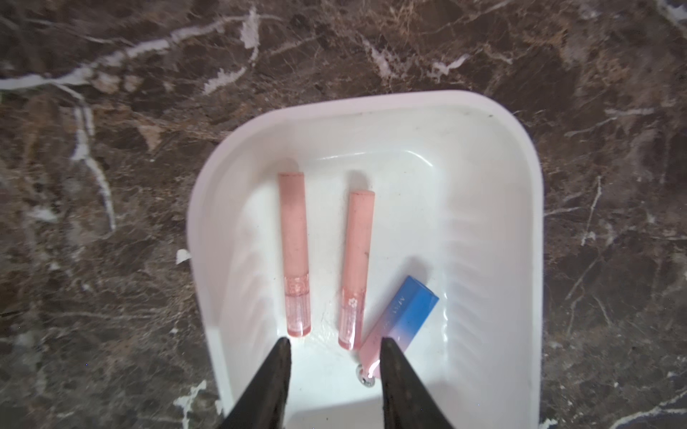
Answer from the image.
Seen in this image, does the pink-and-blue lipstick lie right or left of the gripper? right
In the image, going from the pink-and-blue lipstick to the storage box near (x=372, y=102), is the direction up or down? up
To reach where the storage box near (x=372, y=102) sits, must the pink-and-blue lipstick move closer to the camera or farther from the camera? closer
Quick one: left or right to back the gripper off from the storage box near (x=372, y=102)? left
